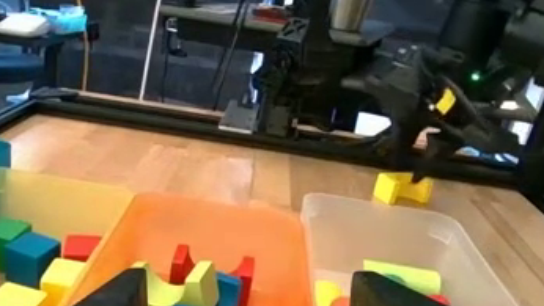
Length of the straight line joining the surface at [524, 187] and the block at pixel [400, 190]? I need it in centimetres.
23.5 cm
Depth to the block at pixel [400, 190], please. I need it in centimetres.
66.5 cm
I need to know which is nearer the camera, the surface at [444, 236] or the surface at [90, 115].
the surface at [444, 236]
